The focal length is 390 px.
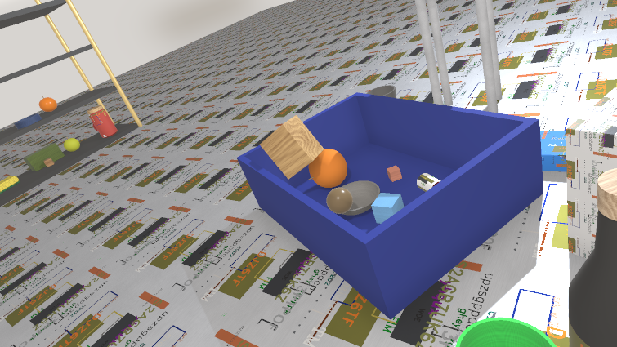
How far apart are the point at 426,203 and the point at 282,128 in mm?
310

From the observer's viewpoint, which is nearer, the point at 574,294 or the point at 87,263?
the point at 574,294

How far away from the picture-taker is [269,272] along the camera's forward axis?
60.7 cm

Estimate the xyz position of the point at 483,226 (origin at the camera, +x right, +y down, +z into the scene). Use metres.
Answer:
(0.229, 0.070, 0.505)

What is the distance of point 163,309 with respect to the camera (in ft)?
2.016

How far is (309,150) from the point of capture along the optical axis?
0.680m

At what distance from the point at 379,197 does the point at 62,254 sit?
763 millimetres

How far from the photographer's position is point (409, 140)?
74.5cm

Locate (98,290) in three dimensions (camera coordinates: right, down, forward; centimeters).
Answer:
(-39.2, 21.9, 72.3)

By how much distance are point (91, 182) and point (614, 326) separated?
1416 millimetres

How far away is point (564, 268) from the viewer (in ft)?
1.455

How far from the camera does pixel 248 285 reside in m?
0.597

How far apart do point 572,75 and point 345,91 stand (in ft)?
2.036

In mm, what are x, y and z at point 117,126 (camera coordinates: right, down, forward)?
(-934, -228, 1886)

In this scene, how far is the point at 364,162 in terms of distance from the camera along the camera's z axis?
2.636 ft

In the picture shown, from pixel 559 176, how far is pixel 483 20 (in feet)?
1.040

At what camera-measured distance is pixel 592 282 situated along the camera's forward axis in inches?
9.48

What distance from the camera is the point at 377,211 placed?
0.603m

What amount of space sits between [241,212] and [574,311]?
62.7 centimetres
